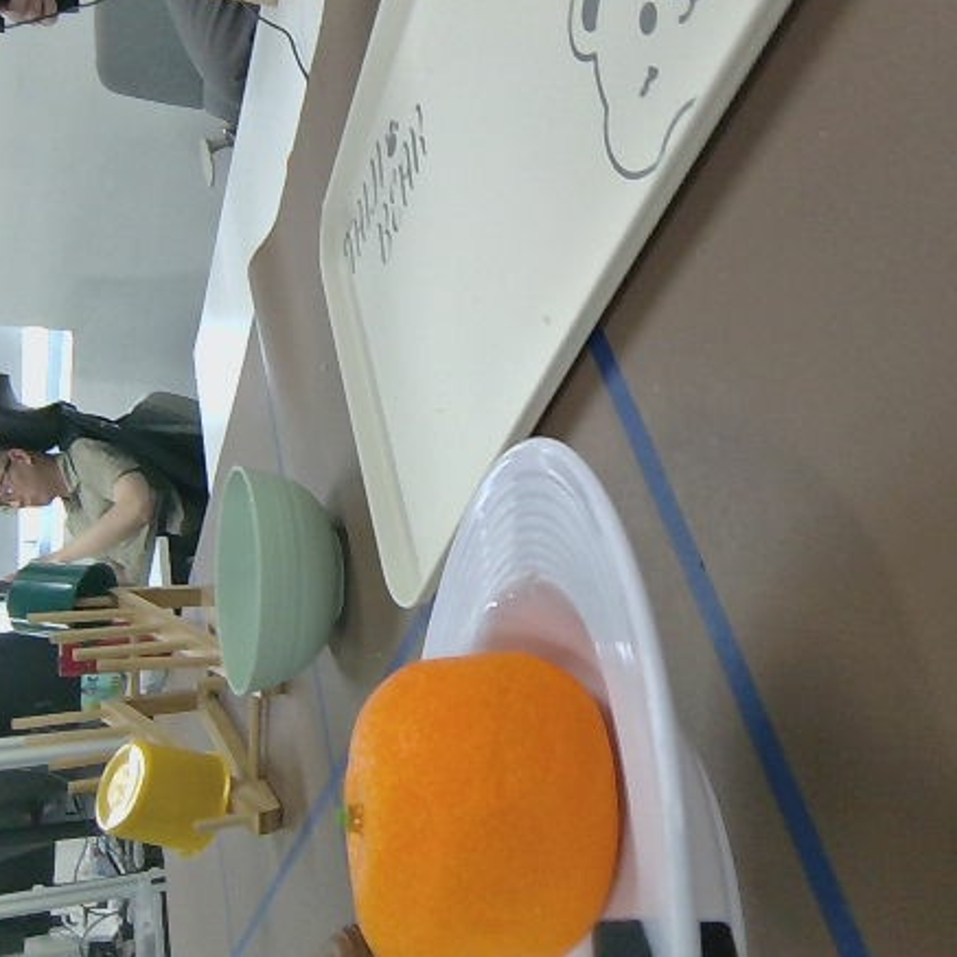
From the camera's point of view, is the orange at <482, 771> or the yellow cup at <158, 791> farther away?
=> That's the yellow cup.
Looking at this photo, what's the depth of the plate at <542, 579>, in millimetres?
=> Maybe 231 millimetres.
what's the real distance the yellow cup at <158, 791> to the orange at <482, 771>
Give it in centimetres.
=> About 62.3 centimetres.
